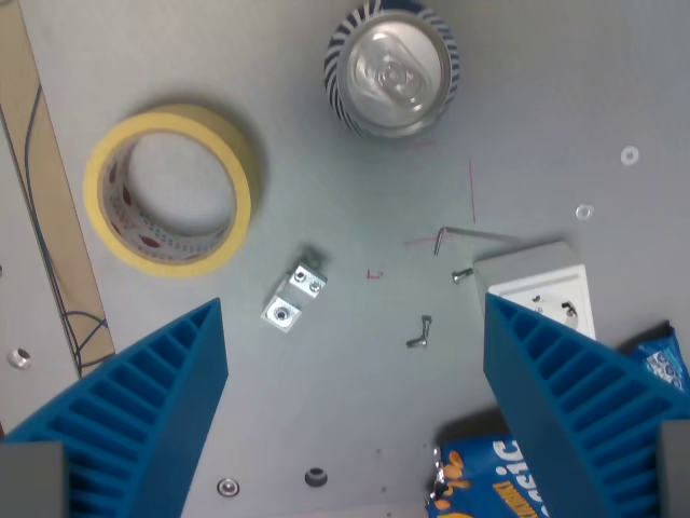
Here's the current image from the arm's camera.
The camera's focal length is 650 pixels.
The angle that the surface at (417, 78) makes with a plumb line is 89 degrees.
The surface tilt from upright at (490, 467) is 83 degrees.
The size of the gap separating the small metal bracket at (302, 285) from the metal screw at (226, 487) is 0.148 meters.
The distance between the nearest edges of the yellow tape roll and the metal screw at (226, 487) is 0.192 meters.
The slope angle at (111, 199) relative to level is 88 degrees.
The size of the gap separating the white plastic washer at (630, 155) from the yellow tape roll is 0.236 meters.
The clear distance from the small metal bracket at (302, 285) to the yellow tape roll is 0.041 meters.
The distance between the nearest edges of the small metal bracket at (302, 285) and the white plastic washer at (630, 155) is 0.207 meters.
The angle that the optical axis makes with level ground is 71 degrees.
